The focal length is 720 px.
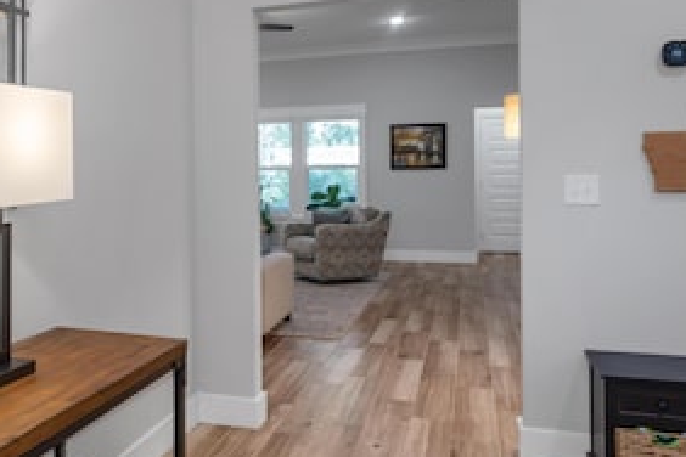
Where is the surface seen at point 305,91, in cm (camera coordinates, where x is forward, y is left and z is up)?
(989, 55, 189)

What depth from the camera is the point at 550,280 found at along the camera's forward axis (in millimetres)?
3304

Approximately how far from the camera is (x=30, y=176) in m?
1.51

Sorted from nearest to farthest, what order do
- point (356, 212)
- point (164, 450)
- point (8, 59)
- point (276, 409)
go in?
point (8, 59) < point (164, 450) < point (276, 409) < point (356, 212)

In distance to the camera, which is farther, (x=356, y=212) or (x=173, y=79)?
(x=356, y=212)

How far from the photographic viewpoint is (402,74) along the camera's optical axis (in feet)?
31.8

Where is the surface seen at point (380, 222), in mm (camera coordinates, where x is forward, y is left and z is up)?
(8232, -345, 88)

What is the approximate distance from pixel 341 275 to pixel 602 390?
5.06 m

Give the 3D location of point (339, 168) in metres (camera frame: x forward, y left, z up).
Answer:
(10.03, 0.11, 0.83)

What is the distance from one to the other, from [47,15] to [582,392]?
2.59 metres

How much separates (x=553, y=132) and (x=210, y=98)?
1.51m

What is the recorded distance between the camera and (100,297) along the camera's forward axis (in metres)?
2.55

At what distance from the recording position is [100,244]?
2559mm

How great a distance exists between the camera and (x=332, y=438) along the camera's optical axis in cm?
349

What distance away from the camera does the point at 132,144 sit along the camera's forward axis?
110 inches

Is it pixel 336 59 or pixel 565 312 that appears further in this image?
pixel 336 59

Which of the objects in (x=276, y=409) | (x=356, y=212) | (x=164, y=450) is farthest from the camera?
(x=356, y=212)

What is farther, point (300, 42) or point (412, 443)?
point (300, 42)

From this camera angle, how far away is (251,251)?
138 inches

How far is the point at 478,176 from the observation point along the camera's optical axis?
32.5 feet

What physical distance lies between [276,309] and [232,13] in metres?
2.68

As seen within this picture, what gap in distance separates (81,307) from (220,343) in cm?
120

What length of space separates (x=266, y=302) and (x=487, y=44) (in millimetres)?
5626
